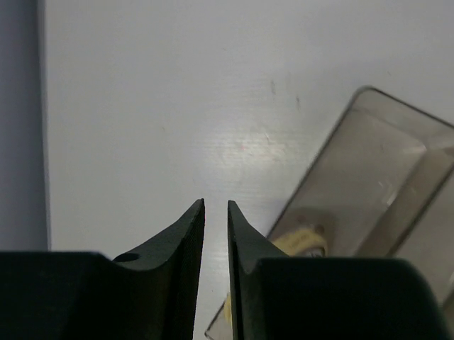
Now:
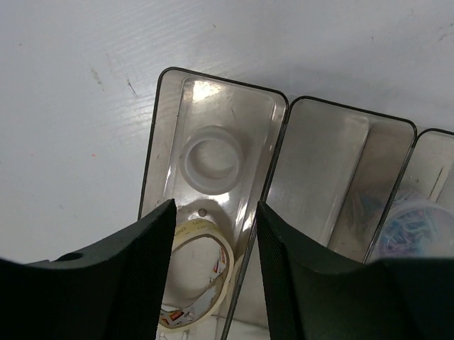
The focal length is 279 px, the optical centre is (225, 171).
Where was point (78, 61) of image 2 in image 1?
[262, 72]
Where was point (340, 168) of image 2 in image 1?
out of view
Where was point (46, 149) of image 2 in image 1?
[204, 131]
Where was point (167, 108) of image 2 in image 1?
[323, 127]
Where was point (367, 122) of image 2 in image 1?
out of view
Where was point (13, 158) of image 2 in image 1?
[174, 131]
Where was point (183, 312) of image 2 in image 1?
hidden
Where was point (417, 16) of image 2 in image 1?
out of view
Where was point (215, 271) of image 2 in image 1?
hidden
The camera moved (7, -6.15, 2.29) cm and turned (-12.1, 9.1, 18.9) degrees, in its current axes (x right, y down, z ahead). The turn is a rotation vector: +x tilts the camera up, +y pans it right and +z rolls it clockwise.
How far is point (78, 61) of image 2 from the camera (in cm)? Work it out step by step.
Same point in image 1: (262, 72)
Lens distortion: small
Corrected for the turn = (262, 72) rotated by (12.1, -9.1, -18.9) degrees = (172, 0)
Disparity in x = 172 - 78 = 94 px
Pixels from centre = 172 - 225 = -53 px
Depth = (focal length * move right - pixels from centre * move ahead) / disparity = (279 * 7 - (-53) * 2.29) / 94 = (1953 - (-121.37)) / 94 = 2074.37 / 94 = 22.1 cm
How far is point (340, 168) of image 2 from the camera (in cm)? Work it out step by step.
Same point in image 1: out of view, so can't triangulate
Estimated depth ≈ 22.8 cm
